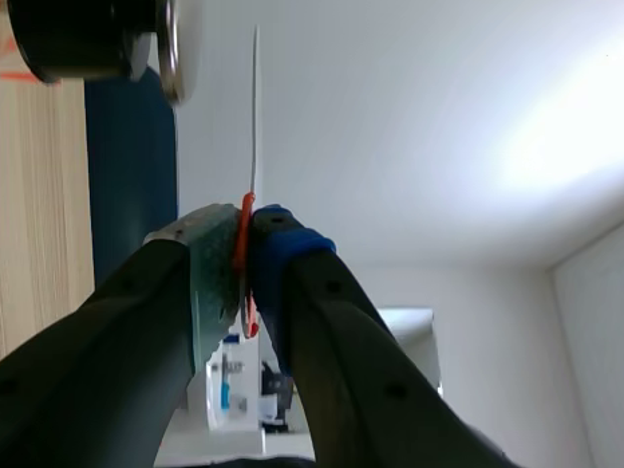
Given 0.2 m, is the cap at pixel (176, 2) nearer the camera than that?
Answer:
yes
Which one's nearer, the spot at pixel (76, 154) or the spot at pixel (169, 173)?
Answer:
spot at pixel (76, 154)
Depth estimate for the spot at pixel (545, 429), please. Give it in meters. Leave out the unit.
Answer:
2.56
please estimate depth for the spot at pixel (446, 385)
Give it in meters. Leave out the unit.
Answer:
2.62
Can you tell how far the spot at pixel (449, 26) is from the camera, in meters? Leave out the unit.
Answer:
1.22
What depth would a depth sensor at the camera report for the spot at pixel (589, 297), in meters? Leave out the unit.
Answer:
2.53
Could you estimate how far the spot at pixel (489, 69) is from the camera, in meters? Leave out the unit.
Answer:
1.37
